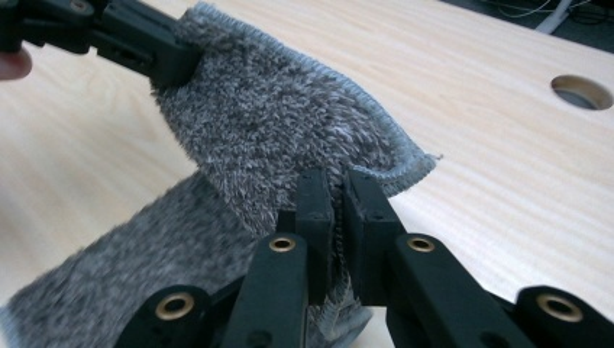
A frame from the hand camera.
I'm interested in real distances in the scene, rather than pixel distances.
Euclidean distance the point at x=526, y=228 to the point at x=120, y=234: 26 cm
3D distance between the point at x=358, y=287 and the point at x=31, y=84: 36 cm
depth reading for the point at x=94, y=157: 24 cm
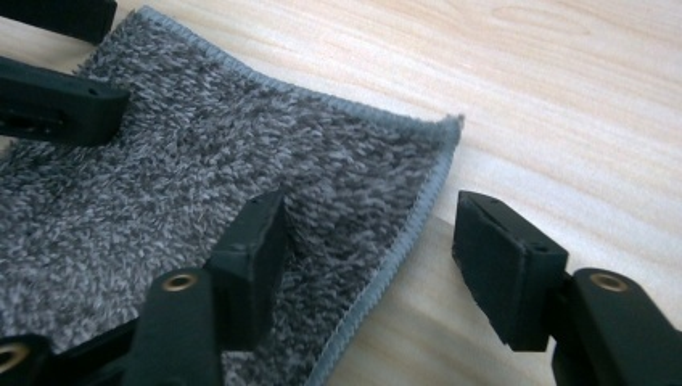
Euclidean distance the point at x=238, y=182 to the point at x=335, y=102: 4 cm
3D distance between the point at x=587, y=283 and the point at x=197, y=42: 14 cm
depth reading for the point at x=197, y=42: 13 cm
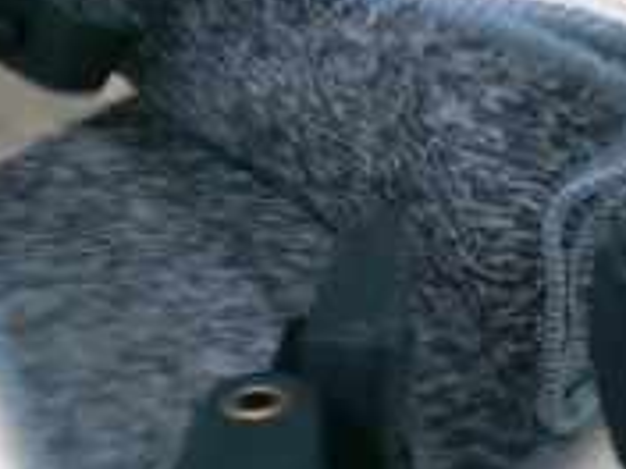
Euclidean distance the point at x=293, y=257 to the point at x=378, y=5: 6 cm
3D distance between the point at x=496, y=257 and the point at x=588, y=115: 4 cm
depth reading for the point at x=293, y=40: 16 cm
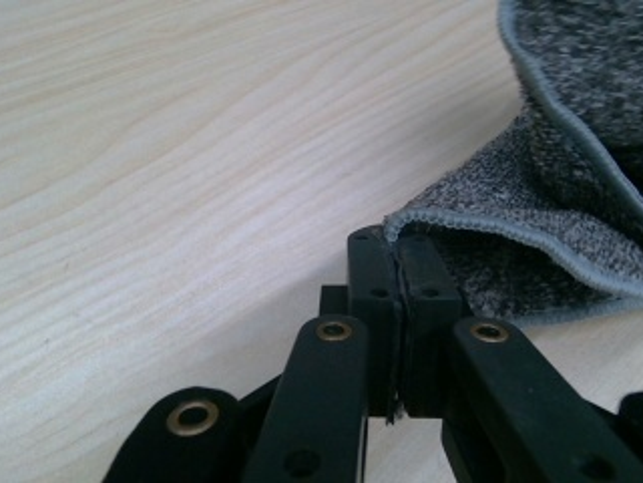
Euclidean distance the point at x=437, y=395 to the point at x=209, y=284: 10 cm
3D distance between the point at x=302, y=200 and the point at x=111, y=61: 12 cm
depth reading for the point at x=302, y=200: 19 cm
